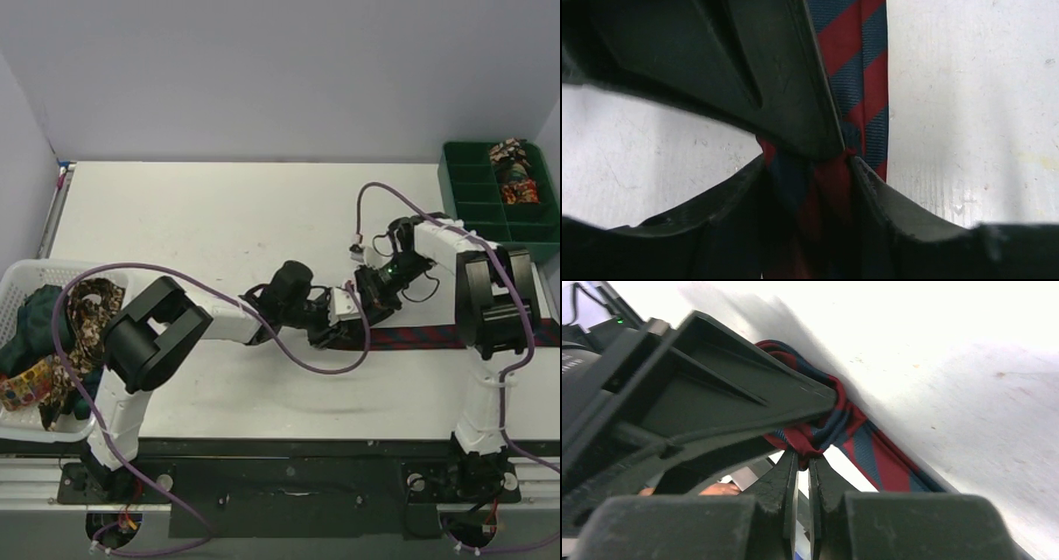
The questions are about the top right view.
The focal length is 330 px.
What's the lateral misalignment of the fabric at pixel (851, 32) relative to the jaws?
2.0 cm right
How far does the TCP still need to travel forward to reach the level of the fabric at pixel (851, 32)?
6.6 cm
